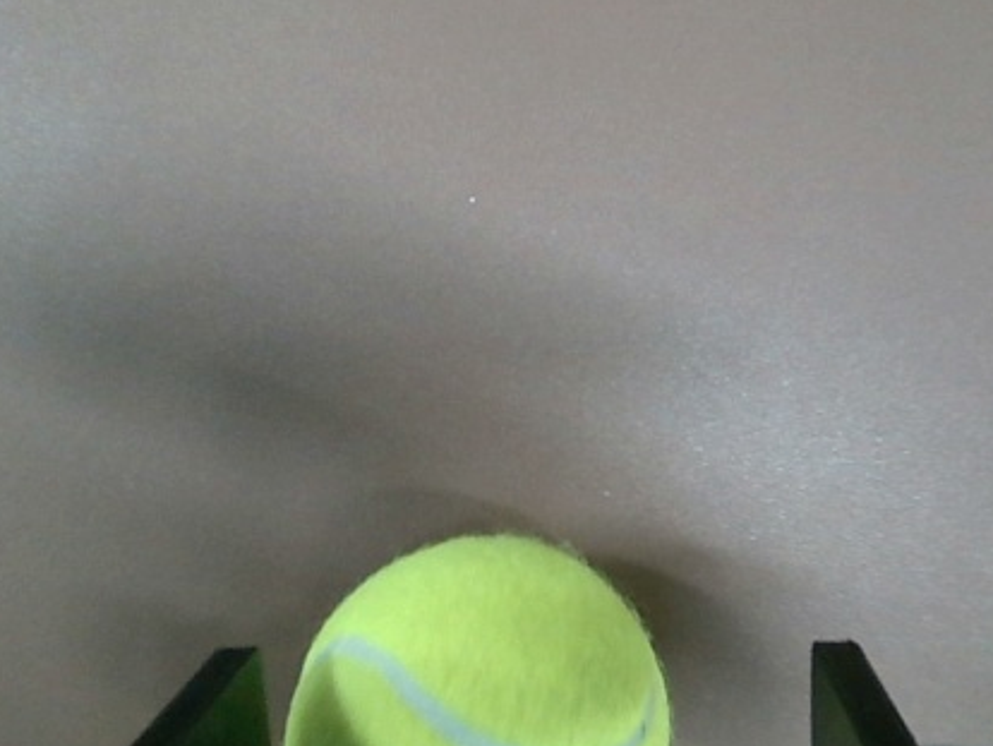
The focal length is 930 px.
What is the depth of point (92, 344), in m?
0.202
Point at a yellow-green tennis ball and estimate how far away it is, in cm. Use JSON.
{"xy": [478, 744], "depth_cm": 14.3}
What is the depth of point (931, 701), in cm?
20.6
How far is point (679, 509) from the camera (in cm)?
20.6
